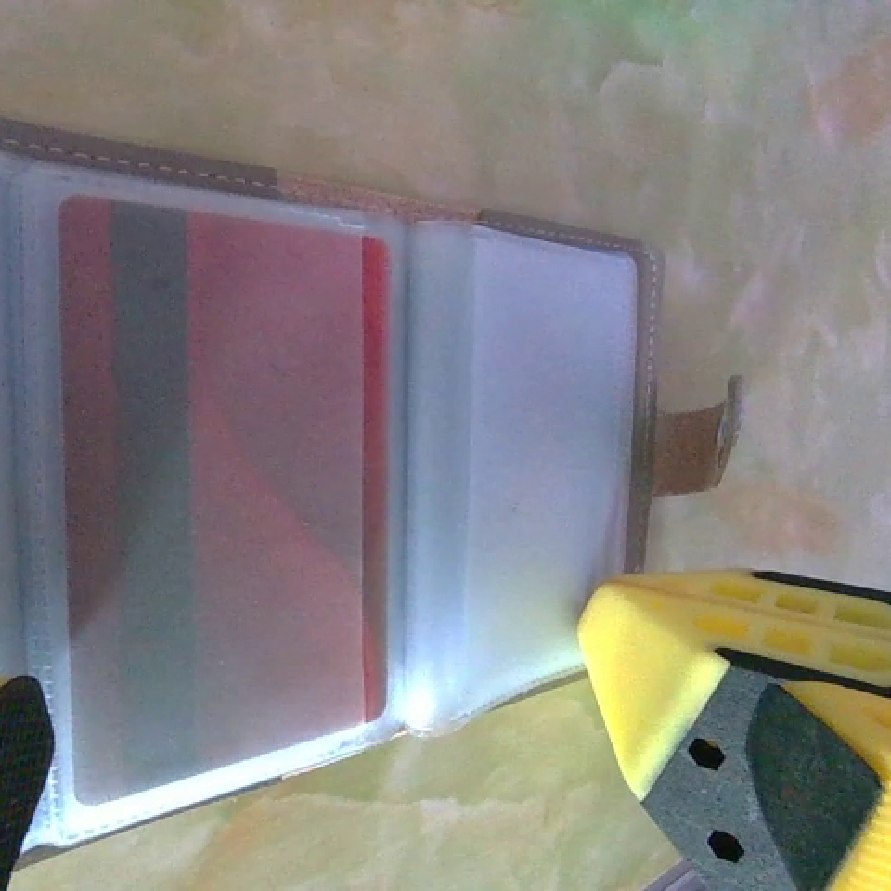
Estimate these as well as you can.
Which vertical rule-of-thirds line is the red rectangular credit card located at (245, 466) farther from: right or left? right
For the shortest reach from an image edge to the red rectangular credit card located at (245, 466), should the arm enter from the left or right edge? left
